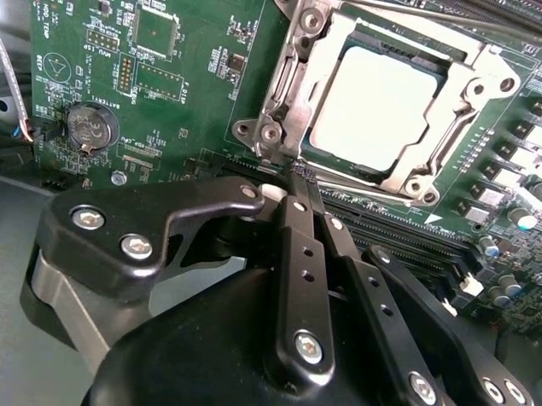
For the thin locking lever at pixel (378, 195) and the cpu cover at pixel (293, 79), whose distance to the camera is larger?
The thin locking lever.
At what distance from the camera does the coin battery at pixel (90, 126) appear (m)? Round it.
0.15 m.
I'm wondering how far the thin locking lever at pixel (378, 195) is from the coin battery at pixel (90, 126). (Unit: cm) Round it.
14 cm.
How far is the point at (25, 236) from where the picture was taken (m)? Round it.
0.15 m.
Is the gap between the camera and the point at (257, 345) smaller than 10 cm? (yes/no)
Yes.
